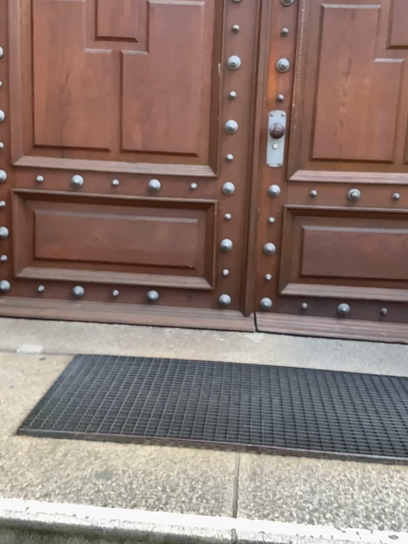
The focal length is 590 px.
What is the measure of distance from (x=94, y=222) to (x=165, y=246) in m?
0.40

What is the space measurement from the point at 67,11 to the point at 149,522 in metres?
2.38

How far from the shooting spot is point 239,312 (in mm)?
3121

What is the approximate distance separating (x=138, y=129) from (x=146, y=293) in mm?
873

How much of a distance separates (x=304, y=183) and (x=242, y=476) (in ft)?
5.27

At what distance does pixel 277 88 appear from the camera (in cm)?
286

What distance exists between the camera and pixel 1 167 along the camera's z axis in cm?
305

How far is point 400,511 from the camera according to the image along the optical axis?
1699mm

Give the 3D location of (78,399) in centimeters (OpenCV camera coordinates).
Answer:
(-47, 48, 224)

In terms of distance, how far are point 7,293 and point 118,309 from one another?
0.64m

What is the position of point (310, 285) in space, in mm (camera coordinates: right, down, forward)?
(554, 67, 3070)

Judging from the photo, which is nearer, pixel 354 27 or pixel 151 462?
pixel 151 462

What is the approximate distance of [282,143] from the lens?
2.92 m

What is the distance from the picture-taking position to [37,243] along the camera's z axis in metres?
3.15

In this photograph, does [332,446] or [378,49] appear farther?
[378,49]

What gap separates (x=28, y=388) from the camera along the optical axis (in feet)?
7.69

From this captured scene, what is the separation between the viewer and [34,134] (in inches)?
118

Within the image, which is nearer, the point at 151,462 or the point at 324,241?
the point at 151,462

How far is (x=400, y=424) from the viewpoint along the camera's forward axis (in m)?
2.15

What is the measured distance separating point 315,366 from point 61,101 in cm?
180

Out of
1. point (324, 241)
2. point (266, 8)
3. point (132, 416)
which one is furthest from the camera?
point (324, 241)

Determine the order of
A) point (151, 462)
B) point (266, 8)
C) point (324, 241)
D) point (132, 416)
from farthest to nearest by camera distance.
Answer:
1. point (324, 241)
2. point (266, 8)
3. point (132, 416)
4. point (151, 462)

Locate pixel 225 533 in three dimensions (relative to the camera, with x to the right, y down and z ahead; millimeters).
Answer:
(59, 709, 1636)
